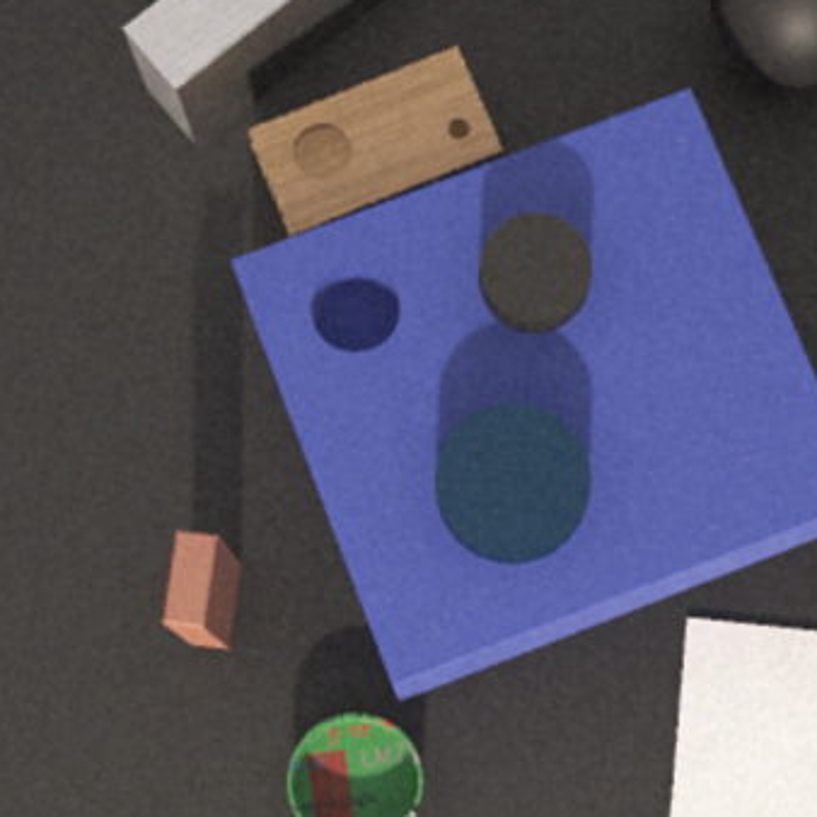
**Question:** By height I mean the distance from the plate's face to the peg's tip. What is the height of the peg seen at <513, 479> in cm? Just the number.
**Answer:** 1.5

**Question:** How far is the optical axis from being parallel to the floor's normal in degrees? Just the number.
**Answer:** 11

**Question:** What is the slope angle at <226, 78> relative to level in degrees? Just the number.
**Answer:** 90

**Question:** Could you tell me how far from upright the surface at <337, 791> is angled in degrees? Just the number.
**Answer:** 90

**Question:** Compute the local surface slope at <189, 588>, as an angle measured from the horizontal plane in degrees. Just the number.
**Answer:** 0

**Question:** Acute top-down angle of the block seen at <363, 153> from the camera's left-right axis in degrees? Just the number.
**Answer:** 23

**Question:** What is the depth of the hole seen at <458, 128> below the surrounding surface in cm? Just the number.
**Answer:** 0.8

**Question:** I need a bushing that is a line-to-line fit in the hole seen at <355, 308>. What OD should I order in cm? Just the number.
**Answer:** 2.7

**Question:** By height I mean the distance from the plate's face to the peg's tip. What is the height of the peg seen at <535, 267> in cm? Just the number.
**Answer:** 1.5

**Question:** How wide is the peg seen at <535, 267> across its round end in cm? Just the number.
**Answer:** 3.3

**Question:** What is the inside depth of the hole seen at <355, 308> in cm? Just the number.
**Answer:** 1.9

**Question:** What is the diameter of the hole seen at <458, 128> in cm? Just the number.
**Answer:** 0.7

